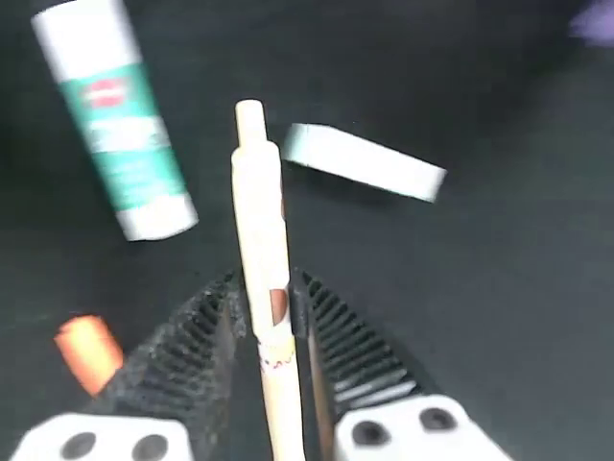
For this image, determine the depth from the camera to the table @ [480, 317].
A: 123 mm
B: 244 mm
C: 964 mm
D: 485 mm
B
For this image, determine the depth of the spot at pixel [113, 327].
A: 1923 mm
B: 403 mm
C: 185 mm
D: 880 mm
C
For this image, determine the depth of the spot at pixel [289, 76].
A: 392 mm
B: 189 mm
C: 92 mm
B
